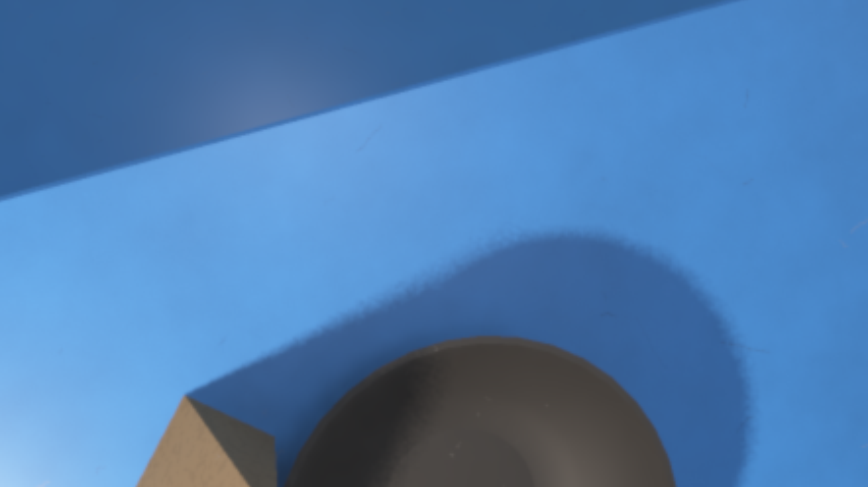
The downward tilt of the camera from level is 79°.
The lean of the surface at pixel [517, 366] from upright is 34°.
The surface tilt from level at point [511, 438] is 7°.
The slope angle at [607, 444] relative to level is 53°.
